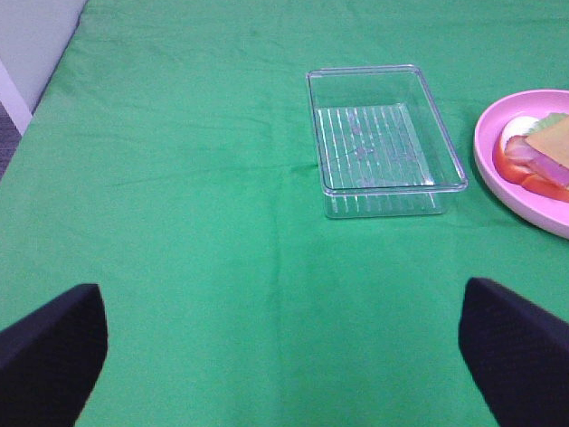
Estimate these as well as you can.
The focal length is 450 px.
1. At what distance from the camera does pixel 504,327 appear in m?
0.103
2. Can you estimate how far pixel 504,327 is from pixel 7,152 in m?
0.602
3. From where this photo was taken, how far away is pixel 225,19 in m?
0.677
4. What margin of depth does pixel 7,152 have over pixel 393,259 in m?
0.134
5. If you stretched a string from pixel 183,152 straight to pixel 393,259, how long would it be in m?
0.257
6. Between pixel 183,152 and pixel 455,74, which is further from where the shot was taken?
pixel 455,74
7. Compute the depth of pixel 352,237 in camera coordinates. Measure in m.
0.430
